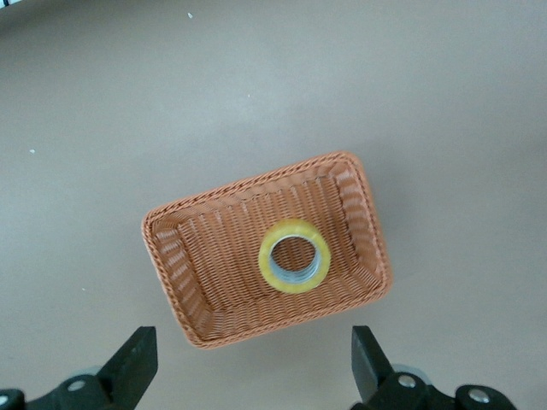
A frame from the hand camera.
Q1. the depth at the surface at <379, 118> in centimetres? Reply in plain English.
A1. Close to 53 cm.

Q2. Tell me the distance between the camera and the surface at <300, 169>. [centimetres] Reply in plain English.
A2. Around 49 cm.

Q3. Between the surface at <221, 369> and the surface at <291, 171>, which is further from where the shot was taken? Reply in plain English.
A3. The surface at <221, 369>, it's more distant.

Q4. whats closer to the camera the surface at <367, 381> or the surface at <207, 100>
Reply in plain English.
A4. It looks like the surface at <367, 381> is nearer.

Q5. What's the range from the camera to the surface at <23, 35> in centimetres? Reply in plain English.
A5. 50 cm or so.

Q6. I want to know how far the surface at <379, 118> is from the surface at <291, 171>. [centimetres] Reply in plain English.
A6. Looks like 18 cm.

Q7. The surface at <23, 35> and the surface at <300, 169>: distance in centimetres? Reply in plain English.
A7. Estimated: 47 cm.

